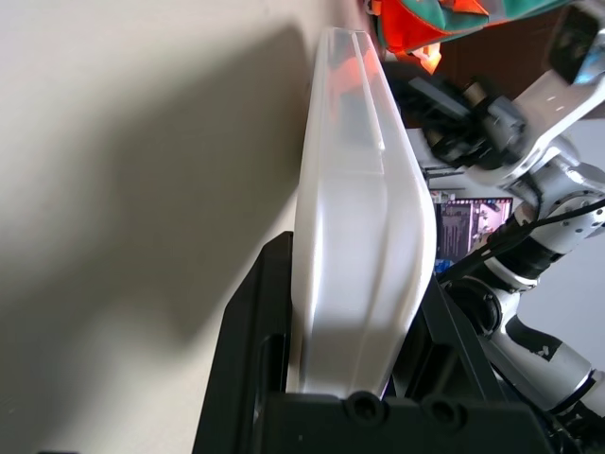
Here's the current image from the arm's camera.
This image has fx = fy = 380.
- Taking the case at pixel (354, 188) as the reference, how far behind it is the point at (164, 128) in depth? A rough figure will do.
- Approximately 2 inches
- Taking the point at (329, 277) as the reference, how far behind it is the point at (122, 45) in depth? A rough figure will do.
- Approximately 1 inch
- what is distance of the point at (113, 303) to the camera
A rough figure will do.
- Approximately 4 inches
- Tell me the distance from the viewpoint to the point at (310, 221). A rough figure will do.
- Approximately 3 inches
- What's the camera's distance to the point at (412, 387)? A rough figure will do.
- Approximately 4 inches
- what is distance between the point at (310, 221) and the point at (475, 357)
A rough figure will do.
- Approximately 2 inches
- How far back from the lens is the point at (475, 357)? A rough figure will do.
- Approximately 3 inches
